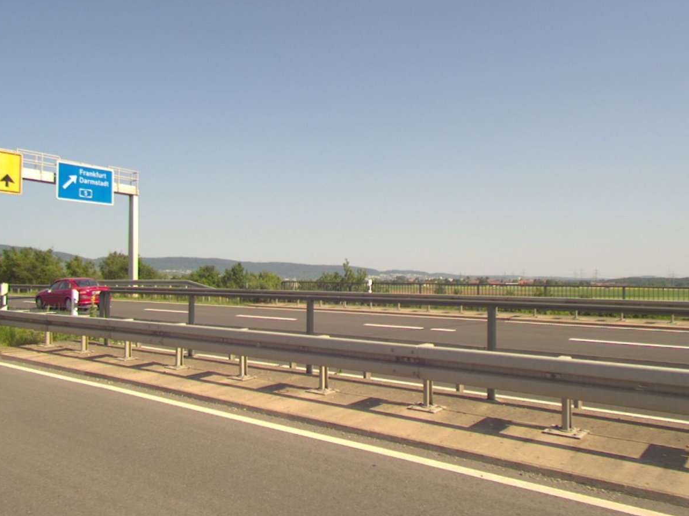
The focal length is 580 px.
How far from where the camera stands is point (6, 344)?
10526 millimetres

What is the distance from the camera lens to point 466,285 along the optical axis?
2212 centimetres

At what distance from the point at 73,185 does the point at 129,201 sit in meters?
4.08

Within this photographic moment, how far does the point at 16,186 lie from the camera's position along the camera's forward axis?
29.7 m

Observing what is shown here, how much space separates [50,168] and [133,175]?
207 inches

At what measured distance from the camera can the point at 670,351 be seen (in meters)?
12.5

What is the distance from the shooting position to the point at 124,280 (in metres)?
40.7

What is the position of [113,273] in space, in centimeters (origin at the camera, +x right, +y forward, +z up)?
(-1668, 4110, -105)

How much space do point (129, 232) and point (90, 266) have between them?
1694cm

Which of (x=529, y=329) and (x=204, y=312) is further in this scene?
(x=204, y=312)

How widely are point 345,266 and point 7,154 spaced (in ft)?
61.8

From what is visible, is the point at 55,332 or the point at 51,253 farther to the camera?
the point at 51,253

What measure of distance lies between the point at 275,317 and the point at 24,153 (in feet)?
60.3

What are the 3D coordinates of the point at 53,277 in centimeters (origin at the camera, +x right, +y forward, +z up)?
(-2549, 4955, -163)

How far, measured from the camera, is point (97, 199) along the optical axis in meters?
33.4

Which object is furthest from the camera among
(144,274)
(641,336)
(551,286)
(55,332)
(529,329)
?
(144,274)

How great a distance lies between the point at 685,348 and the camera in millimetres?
12819

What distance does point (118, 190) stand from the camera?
34862 millimetres

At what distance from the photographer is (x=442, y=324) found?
61.0 ft

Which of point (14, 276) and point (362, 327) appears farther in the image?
point (14, 276)

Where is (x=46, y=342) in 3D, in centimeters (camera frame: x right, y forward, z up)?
(-550, 1043, -152)

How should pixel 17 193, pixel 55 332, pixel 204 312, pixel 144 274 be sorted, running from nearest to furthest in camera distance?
1. pixel 55 332
2. pixel 204 312
3. pixel 17 193
4. pixel 144 274

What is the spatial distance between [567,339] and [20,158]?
1116 inches
